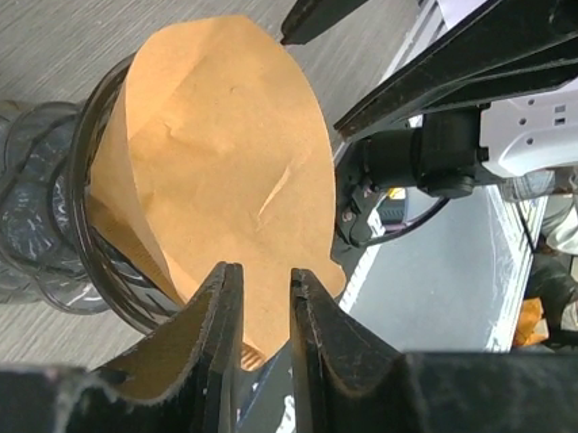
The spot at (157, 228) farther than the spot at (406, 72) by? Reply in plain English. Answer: 52mm farther.
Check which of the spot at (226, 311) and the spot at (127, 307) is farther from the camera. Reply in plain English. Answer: That's the spot at (127, 307).
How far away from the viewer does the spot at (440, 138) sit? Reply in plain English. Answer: Its depth is about 497mm.
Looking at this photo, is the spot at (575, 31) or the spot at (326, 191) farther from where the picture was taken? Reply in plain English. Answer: The more distant is the spot at (326, 191).
